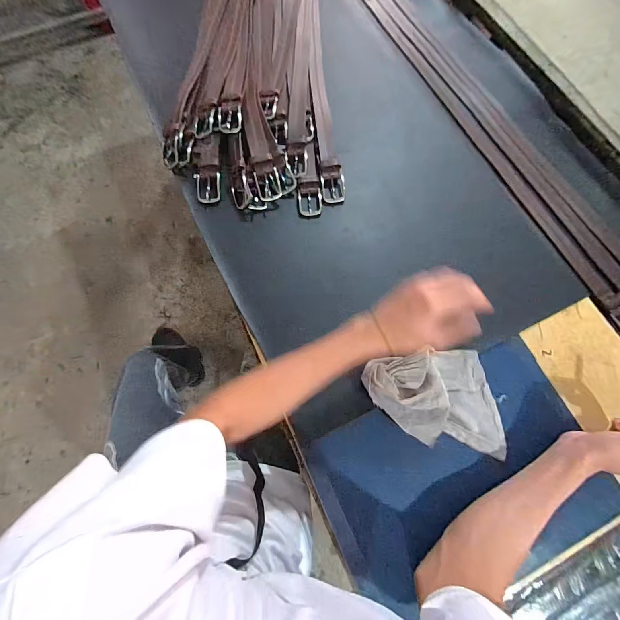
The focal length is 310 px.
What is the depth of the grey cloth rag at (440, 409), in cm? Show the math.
Opposite edges: (370, 398), (494, 398)
Actual size ≈ 18.3 cm
Size in pixels = 494 − 370 = 124 px
Distance from the camera = focal length × actual size ÷ size in pixels = 310 × 18.3 ÷ 124 = 45.8 cm
